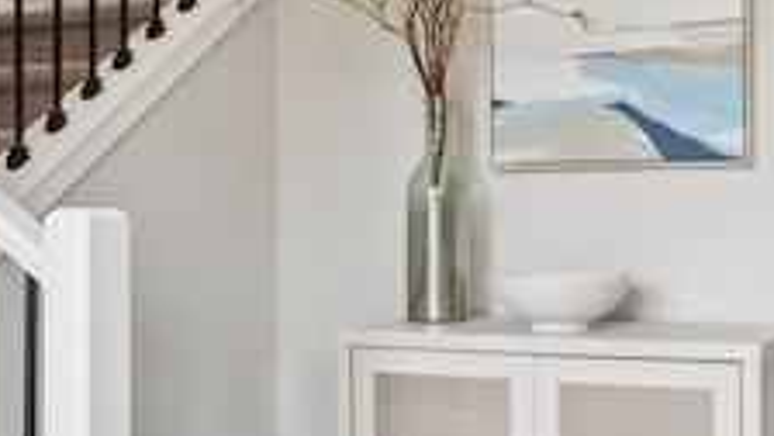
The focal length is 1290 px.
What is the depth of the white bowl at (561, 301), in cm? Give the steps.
Opposite edges: (492, 294), (631, 288)
Physical size ≈ 28.0 cm
Size in the image = √((631 − 492)² + (294 − 288)²) = 139 px
Distance from the camera = focal length × physical size ÷ size in the image = 1290 × 28.0 ÷ 139 = 259.9 cm
